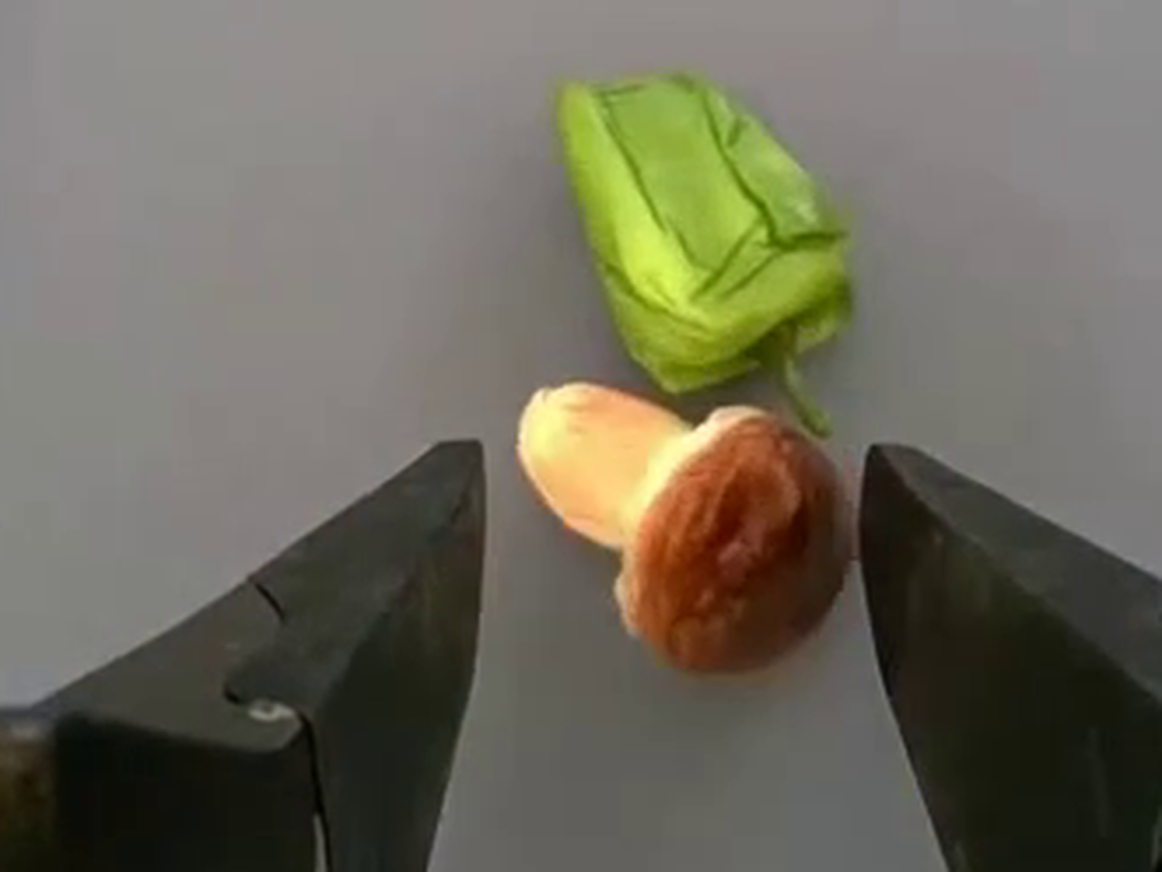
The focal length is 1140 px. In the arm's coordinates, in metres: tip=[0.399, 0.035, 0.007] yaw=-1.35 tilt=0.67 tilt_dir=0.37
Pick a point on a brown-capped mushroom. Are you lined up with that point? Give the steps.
Brown-capped mushroom: at (708, 499)
Where the gripper would land if it went straight down: (679, 498)
Offset right in the image ≈ 0.003 m
Offset up in the image ≈ -0.001 m
Image right, in the arm's axes = (cos(yaw), sin(yaw)) = (cos(-1.35), sin(-1.35)) = (0.219, -0.976)
Image up, in the arm's axes = (-sin(yaw), cos(yaw)) = (0.976, 0.219)
Move = offset right * image right + offset up * image up = 0.003 * (0.219, -0.976) + (-0.001) * (0.976, 0.219) = (0.000, -0.003) m
Goal = tip + move = (0.399, 0.035) + (0.000, -0.003) = (0.399, 0.032) m
Length of the move = sqrt(0.000^2 + (-0.003)^2) = 0.003 m
Lined up (within 0.02 m)? 0.003 < 0.02, so yes
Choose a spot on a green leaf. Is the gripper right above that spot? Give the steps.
Green leaf: at (715, 225)
Where the gripper would land if it went straight down: (679, 498)
Offset right in the image ≈ 0.004 m
Offset up in the image ≈ 0.027 m
Image right, in the arm's axes = (cos(yaw), sin(yaw)) = (cos(-1.35), sin(-1.35)) = (0.219, -0.976)
Image up, in the arm's axes = (-sin(yaw), cos(yaw)) = (0.976, 0.219)
Move = offset right * image right + offset up * image up = 0.004 * (0.219, -0.976) + 0.027 * (0.976, 0.219) = (0.027, 0.002) m
Goal = tip + move = (0.399, 0.035) + (0.027, 0.002) = (0.426, 0.037) m
Length of the move = sqrt(0.027^2 + 0.002^2) = 0.027 m
Lined up (within 0.02 m)? 0.027 >= 0.02, so no
